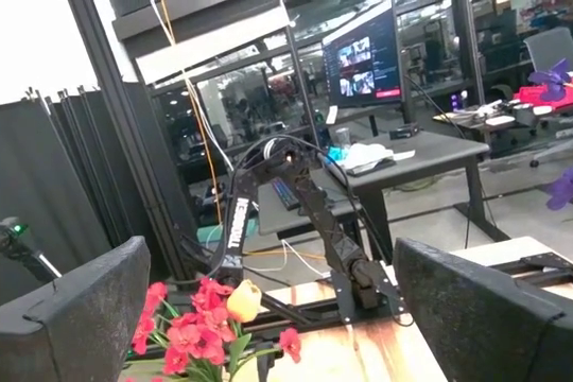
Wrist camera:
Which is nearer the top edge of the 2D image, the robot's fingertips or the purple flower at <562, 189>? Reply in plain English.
The purple flower at <562, 189> is nearer the top of the 2D image than the robot's fingertips.
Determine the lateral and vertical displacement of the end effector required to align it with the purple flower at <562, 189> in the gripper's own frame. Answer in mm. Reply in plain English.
To line the gripper up with the purple flower at <562, 189> in its own frame, it should move 239 millimetres to the right and 37 millimetres down.
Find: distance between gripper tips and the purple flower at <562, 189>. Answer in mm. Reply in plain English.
Distance from the claw tips to the purple flower at <562, 189> is estimated at 287 millimetres.
